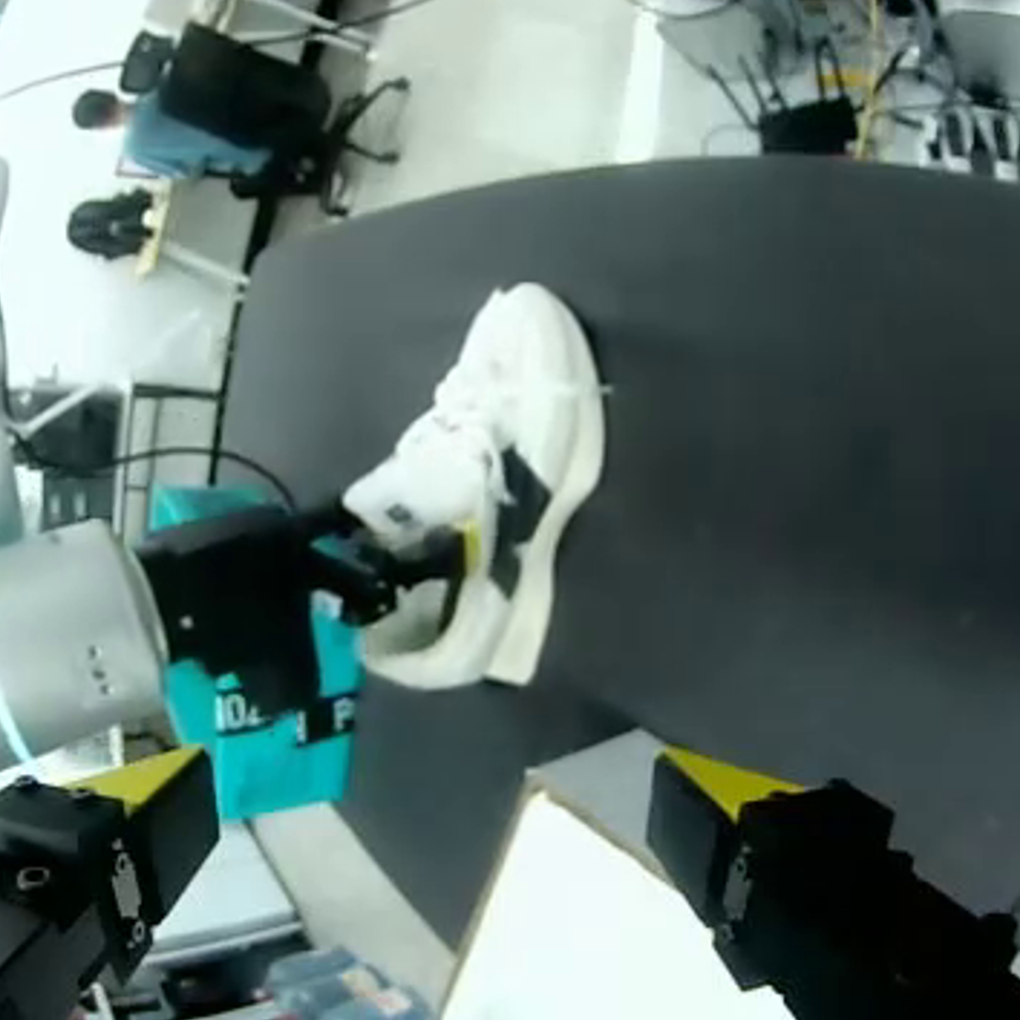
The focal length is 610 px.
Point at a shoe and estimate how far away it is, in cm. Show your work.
Pixel: (502, 462)
Endpoints: (406, 685), (539, 286)
Apparent span = √((539 - 406)² + (685 - 286)²) = 421 px
True span ≈ 28.3 cm
Distance from the camera = focal length × true span / apparent span = 610 × 28.3 / 421 = 41.0 cm
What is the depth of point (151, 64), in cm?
144.0
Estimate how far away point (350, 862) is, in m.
2.242
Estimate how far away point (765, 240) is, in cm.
28.7
